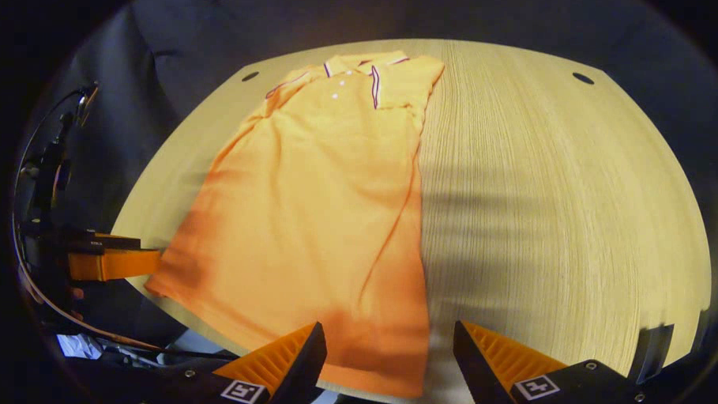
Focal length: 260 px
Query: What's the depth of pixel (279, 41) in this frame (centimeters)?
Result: approx. 60.0 centimeters
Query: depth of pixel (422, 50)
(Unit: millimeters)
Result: approx. 464 millimeters
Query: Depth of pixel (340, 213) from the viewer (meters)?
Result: approx. 0.230 meters
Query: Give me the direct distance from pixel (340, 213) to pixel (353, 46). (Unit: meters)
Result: approx. 0.588 meters
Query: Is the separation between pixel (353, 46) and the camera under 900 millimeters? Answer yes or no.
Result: yes
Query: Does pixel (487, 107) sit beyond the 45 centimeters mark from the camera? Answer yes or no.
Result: no
